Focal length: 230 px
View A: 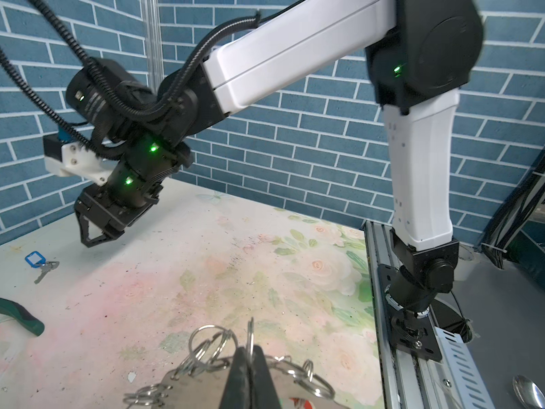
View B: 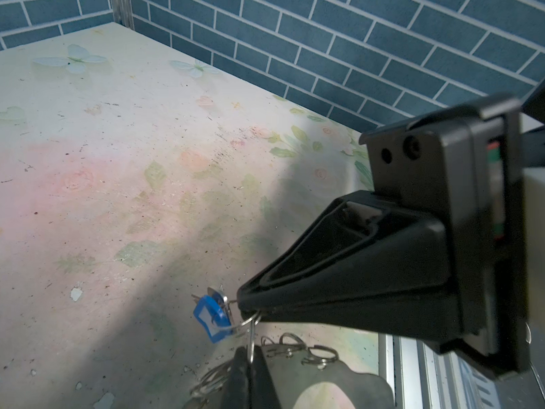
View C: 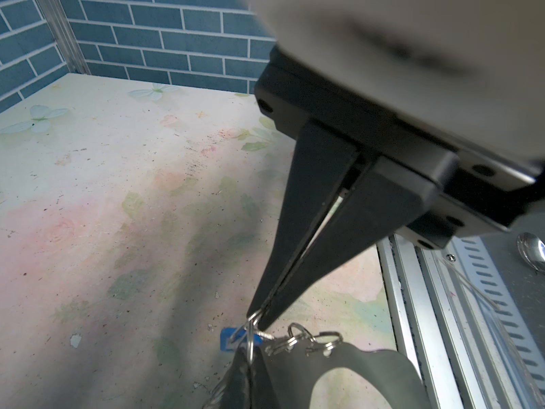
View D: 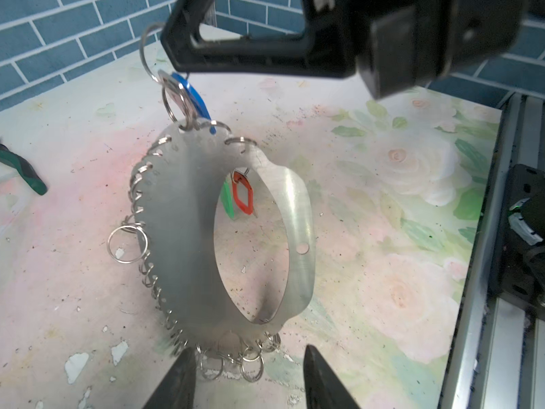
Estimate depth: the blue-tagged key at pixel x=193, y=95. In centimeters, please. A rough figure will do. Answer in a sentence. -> It's roughly 12 centimeters from the lens.
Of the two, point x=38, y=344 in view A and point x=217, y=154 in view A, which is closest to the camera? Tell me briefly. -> Closer: point x=38, y=344 in view A
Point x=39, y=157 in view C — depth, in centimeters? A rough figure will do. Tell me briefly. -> About 35 centimeters.
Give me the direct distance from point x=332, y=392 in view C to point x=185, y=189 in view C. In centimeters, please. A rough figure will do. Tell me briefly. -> Roughly 29 centimeters.
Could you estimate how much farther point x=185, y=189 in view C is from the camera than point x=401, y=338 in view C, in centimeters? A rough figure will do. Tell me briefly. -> Around 10 centimeters deeper.
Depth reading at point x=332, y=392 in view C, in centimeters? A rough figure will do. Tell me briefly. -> 20 centimeters, roughly.
